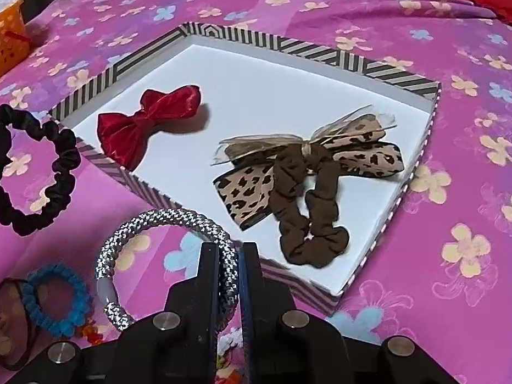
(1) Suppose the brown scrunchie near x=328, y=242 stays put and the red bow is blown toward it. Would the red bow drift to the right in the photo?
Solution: Yes.
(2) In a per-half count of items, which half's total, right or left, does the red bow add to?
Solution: Left.
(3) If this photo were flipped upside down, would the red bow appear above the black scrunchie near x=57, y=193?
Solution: No.
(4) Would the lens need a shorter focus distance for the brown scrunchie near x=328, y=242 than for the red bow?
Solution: Yes.
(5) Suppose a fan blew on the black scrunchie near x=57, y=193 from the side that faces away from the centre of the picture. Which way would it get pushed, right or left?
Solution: Right.
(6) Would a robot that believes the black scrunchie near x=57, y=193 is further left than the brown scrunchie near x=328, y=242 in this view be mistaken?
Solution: No.
